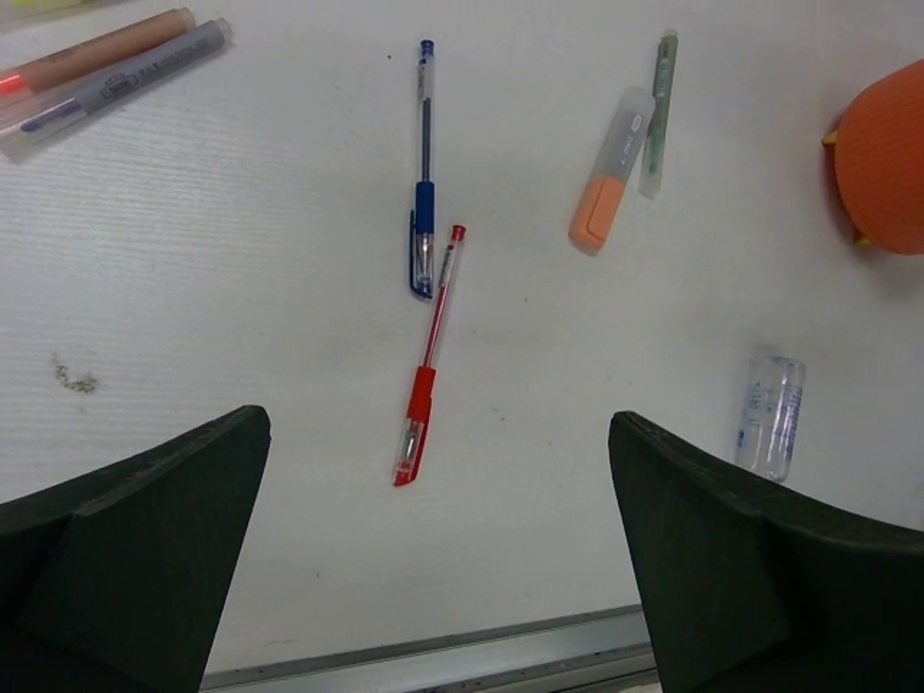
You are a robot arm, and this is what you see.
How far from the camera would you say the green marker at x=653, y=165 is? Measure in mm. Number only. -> 385
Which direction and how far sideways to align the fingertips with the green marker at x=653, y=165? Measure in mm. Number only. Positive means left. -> -139
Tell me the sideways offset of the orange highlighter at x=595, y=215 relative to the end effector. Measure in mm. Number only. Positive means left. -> -91
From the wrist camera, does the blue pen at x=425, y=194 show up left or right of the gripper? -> left
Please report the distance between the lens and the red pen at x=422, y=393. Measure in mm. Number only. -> 309
